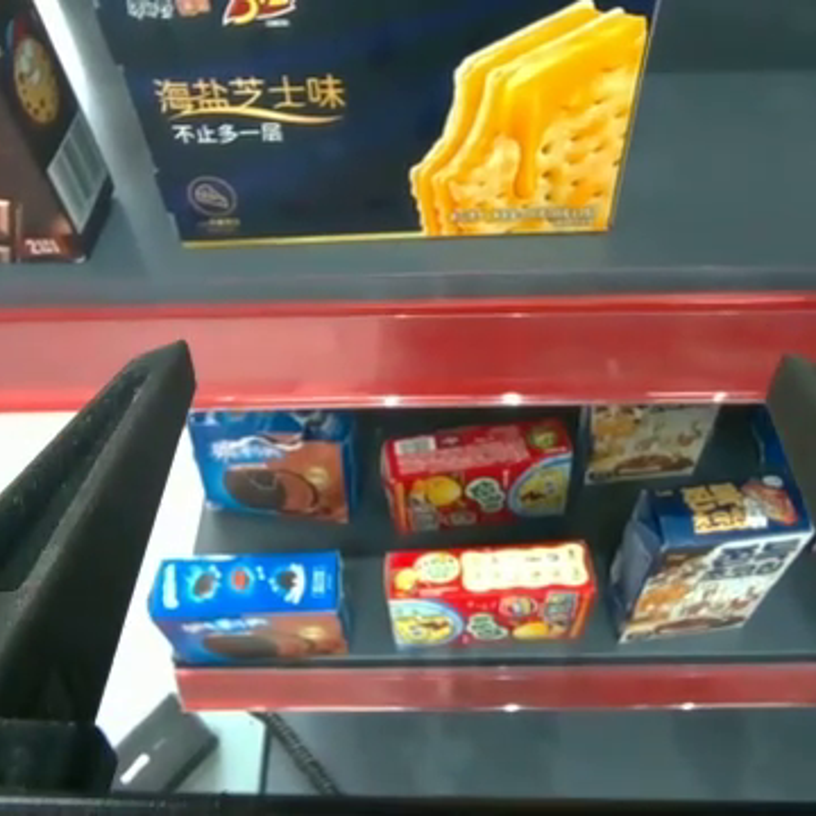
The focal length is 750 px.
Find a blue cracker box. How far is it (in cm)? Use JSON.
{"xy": [377, 114], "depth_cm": 22.6}
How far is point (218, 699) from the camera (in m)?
0.604
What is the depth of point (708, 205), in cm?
28.0
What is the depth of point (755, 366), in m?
0.268
